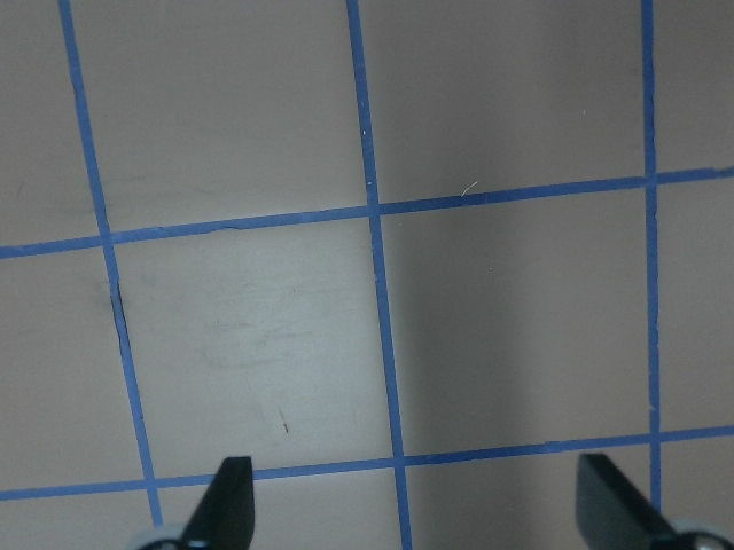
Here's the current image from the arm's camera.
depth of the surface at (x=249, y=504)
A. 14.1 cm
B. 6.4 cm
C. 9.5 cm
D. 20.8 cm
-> A
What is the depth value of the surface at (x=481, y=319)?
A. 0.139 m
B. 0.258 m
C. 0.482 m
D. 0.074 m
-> C
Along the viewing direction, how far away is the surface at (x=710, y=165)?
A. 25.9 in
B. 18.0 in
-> B
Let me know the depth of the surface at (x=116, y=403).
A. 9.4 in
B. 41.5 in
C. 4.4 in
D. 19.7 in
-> D
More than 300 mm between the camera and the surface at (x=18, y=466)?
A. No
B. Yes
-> B
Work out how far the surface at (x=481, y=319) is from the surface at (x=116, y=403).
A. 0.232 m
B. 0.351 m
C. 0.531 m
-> B
